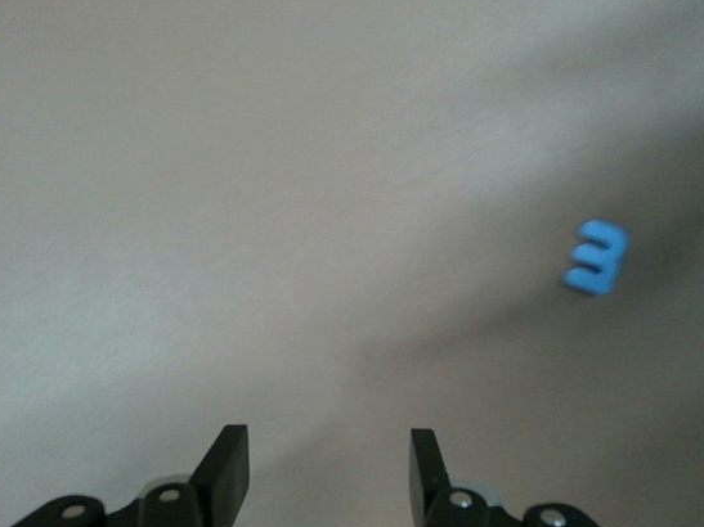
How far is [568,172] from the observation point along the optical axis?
0.27 m

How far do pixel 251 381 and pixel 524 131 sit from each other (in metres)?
0.20

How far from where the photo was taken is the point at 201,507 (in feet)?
0.40

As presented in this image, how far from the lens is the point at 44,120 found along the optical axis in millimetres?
274

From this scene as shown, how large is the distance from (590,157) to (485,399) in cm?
14.6

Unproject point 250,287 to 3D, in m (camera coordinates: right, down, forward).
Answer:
(-0.056, 0.013, 0.274)

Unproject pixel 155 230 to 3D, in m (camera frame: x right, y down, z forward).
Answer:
(-0.108, -0.018, 0.274)

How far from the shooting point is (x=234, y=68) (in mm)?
274

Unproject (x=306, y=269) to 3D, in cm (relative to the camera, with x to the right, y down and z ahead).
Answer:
(-2.5, 0.3, 27.4)

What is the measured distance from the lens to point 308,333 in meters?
0.27

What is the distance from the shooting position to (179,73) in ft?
0.90

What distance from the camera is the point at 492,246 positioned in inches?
10.79

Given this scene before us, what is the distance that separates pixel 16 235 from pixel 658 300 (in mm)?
357

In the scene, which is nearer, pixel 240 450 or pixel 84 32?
pixel 240 450

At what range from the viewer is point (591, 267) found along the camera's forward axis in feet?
0.90

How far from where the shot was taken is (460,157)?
0.900 ft

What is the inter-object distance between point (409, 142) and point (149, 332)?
17.7 centimetres

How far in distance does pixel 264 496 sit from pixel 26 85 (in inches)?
10.25

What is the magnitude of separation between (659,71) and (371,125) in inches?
6.40

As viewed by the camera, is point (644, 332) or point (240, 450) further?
point (644, 332)
